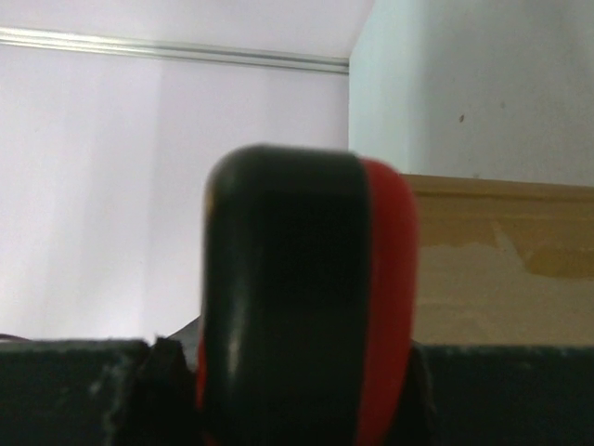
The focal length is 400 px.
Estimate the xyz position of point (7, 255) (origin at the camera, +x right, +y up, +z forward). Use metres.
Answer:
(-0.623, -0.071, 0.842)

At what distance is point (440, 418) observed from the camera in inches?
1.38

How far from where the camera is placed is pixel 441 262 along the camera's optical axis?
0.197 m

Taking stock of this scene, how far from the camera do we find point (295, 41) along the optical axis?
2.984 ft

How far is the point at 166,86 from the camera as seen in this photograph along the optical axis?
3.080ft

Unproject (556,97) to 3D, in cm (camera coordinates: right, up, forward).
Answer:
(18.6, 9.0, 28.6)

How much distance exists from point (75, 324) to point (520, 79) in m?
0.898

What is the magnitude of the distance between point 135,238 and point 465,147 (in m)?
0.721

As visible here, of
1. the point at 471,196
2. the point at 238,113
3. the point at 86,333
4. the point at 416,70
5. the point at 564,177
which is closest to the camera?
the point at 471,196

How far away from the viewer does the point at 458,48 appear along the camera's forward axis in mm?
433

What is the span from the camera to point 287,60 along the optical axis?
968mm

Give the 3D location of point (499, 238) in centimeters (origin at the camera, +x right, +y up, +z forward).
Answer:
(10.3, -0.8, 20.4)

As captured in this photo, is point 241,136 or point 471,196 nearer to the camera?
point 471,196

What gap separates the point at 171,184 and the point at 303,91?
39.0 centimetres

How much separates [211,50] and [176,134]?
217 mm

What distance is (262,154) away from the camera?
5.3cm

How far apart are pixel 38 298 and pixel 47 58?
1.799 feet

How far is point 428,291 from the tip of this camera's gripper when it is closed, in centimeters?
8.0

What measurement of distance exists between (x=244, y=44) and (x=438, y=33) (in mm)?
567

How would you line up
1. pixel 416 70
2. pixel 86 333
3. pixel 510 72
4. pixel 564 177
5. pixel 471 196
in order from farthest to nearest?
pixel 86 333, pixel 416 70, pixel 510 72, pixel 564 177, pixel 471 196

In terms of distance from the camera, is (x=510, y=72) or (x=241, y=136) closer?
(x=510, y=72)

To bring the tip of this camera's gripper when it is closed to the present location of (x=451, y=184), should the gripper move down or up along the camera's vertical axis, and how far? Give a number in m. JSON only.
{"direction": "up", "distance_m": 0.038}

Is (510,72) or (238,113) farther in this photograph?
(238,113)

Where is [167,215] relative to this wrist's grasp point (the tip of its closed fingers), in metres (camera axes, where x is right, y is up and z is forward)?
(-0.290, 0.036, 0.749)

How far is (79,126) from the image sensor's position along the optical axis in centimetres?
89.9

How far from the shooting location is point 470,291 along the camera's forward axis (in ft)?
0.641

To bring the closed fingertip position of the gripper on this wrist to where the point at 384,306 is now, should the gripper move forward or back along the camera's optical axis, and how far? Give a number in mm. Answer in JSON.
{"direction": "back", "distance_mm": 99}
